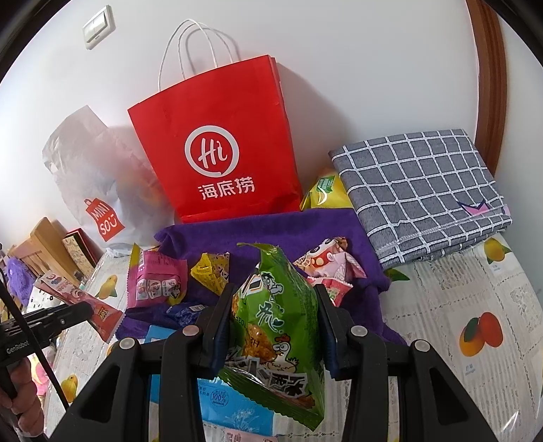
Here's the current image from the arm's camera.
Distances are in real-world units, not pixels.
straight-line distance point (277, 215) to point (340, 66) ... 11 inches
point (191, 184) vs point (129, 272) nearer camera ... Point (129, 272)
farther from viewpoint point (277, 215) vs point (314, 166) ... Point (314, 166)
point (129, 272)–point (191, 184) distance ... 7 inches
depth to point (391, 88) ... 12 inches
